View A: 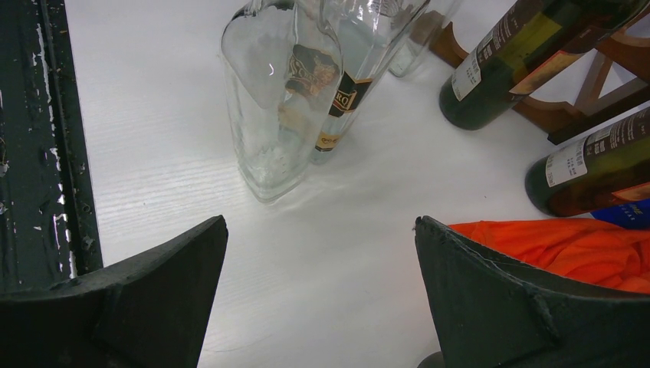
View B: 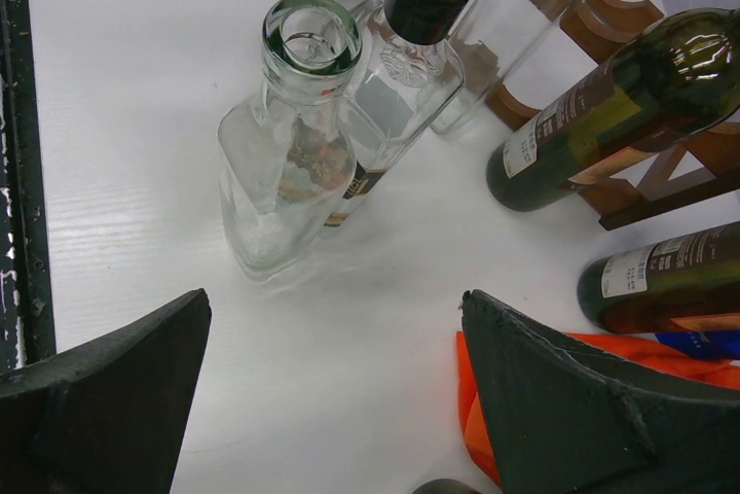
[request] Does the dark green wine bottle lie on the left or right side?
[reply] right
